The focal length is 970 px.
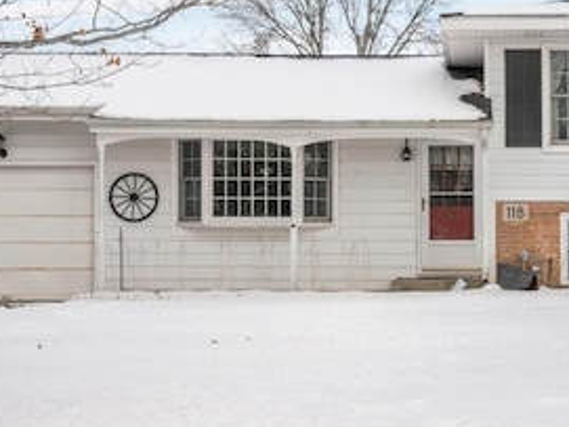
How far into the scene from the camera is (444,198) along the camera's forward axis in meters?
14.1

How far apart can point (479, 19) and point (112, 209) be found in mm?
5833

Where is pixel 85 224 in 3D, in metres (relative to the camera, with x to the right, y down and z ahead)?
(-2.90, 0.15, 14.43)

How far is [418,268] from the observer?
13916mm

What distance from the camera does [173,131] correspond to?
1319 centimetres

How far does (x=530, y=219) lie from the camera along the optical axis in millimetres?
13268

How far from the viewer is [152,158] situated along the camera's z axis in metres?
14.1

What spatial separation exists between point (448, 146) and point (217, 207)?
3.50m

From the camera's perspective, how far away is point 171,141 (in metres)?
14.0

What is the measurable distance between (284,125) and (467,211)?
308cm

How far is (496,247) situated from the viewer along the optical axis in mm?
13280

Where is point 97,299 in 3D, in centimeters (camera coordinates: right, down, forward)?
(-237, 109, 1258)

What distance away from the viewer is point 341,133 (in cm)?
1309

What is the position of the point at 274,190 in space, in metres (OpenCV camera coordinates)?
(-0.15, -0.34, 14.22)

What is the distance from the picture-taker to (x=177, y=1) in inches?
241

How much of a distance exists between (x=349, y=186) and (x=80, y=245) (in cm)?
403

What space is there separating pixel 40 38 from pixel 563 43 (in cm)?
910

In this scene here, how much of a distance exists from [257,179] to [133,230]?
1.92 meters
